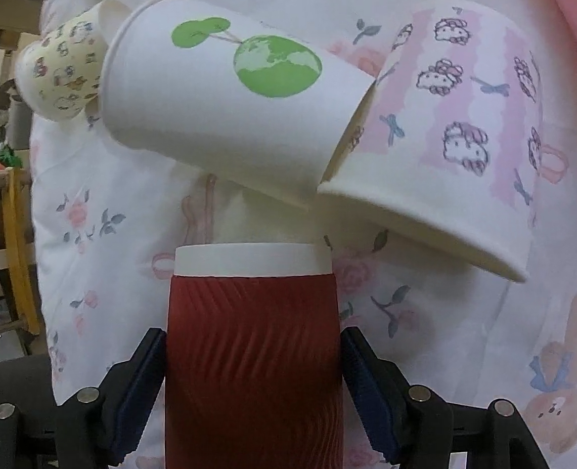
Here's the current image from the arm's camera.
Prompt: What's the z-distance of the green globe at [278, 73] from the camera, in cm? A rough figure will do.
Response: Depth: 8 centimetres.

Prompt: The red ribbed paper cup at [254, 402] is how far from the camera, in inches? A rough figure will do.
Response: Close to 3 inches.

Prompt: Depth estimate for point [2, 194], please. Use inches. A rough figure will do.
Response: Maybe 38 inches.

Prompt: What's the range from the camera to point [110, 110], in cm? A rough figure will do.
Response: 9 centimetres from the camera.

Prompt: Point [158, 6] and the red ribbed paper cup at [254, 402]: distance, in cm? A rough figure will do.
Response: Just about 13 centimetres.

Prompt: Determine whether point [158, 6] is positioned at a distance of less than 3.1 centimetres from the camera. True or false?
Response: false

